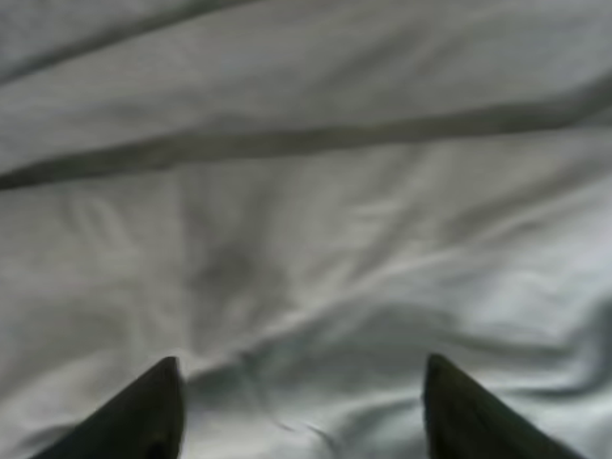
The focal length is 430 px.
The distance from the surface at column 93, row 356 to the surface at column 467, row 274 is 12.6 cm.
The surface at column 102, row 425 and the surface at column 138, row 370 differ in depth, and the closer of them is the surface at column 102, row 425.
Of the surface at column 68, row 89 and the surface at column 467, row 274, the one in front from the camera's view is the surface at column 68, row 89.
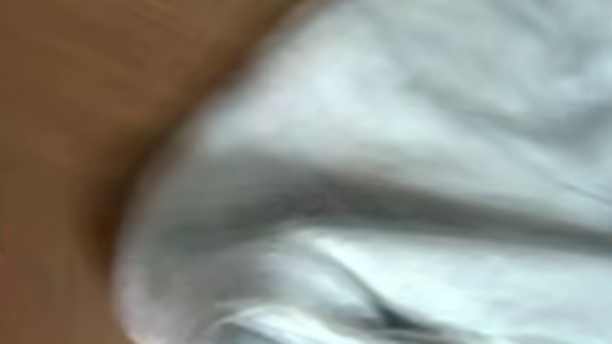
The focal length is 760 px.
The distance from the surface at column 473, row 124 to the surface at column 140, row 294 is 12.3 cm.
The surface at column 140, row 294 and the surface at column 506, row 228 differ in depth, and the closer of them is the surface at column 140, row 294.
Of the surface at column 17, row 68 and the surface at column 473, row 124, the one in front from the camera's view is the surface at column 17, row 68.
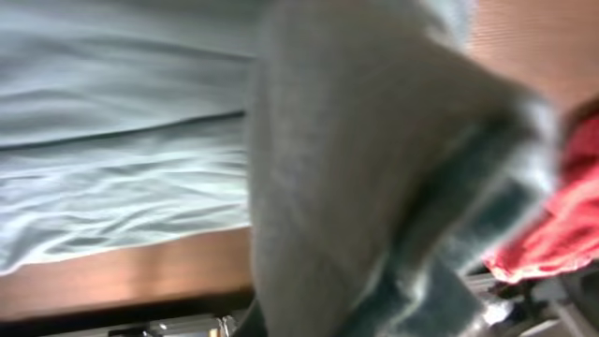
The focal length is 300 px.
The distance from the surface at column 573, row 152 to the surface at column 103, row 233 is 34.2 cm.
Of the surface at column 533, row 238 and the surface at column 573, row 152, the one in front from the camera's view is the surface at column 573, row 152.
